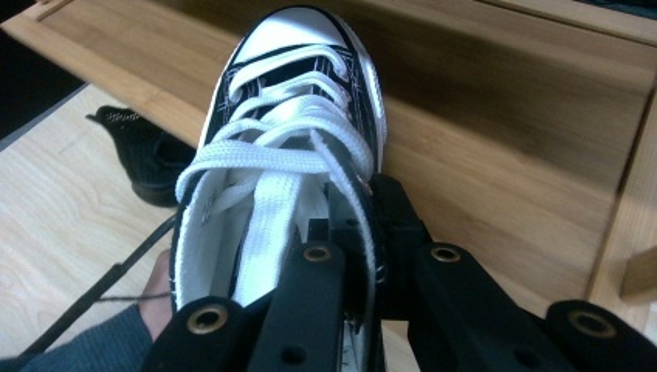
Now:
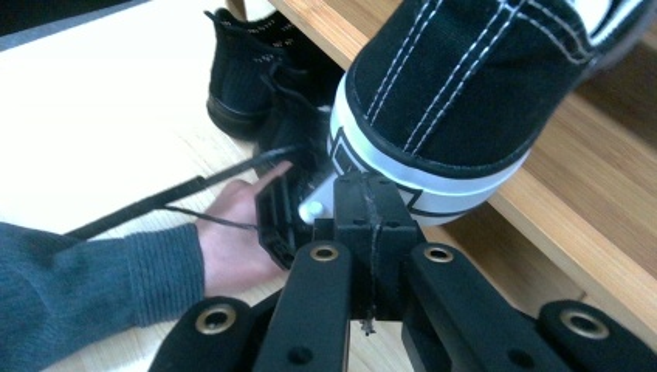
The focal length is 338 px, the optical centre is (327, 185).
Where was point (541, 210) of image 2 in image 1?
hidden
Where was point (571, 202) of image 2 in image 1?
hidden
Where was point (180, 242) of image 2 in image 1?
[125, 326]
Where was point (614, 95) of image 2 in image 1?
[421, 86]
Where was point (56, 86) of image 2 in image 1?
out of view
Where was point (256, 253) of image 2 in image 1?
hidden
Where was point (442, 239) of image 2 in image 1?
hidden
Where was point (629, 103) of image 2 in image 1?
[434, 88]
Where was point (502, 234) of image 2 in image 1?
hidden
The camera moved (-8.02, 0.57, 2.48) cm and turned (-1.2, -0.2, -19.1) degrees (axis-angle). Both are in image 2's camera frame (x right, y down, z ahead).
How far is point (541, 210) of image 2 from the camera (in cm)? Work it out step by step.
Same point in image 1: hidden, so can't triangulate
Estimated depth ≈ 13.9 cm
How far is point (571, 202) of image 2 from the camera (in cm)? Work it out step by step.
Same point in image 1: hidden, so can't triangulate
Estimated depth ≈ 14.7 cm
